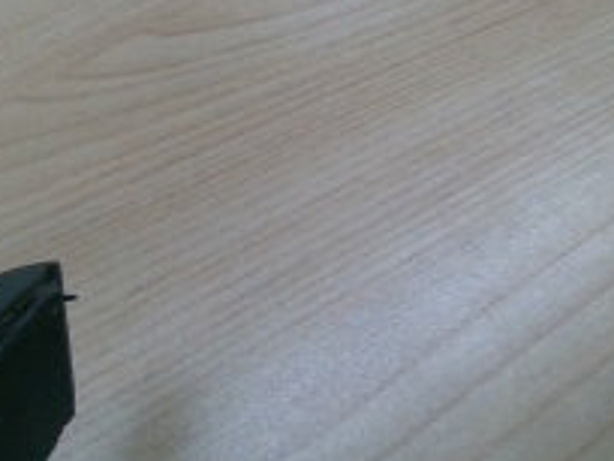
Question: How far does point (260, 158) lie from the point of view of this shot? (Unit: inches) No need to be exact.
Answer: Close to 6 in.

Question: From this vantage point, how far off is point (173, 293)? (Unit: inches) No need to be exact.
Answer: It's about 5 in away.

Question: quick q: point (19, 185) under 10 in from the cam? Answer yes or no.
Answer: yes

